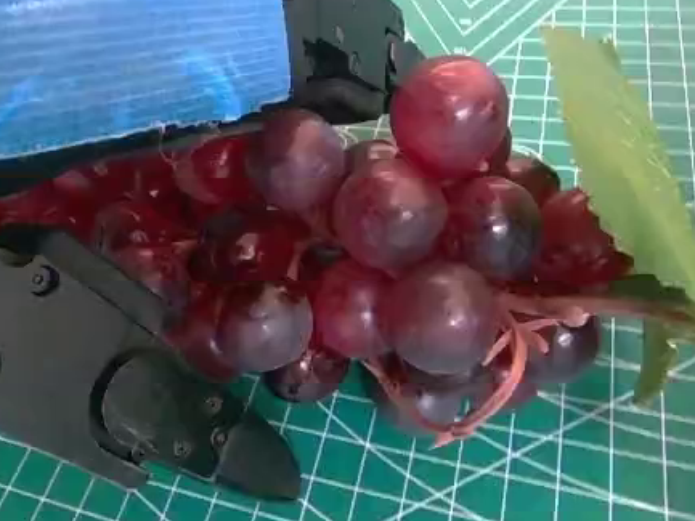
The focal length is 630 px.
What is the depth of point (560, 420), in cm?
12.6
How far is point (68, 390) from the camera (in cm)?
8.3
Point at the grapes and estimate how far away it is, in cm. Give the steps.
Position in the image: (405, 262)
Edges: (345, 182), (432, 252)
Apparent span = √((432 − 345)² + (252 − 182)²) = 112 px
Real span ≈ 1.9 cm
Distance = focal length × real span ÷ apparent span = 630 × 1.9 ÷ 112 = 10.7 cm
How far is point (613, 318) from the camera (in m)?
0.14
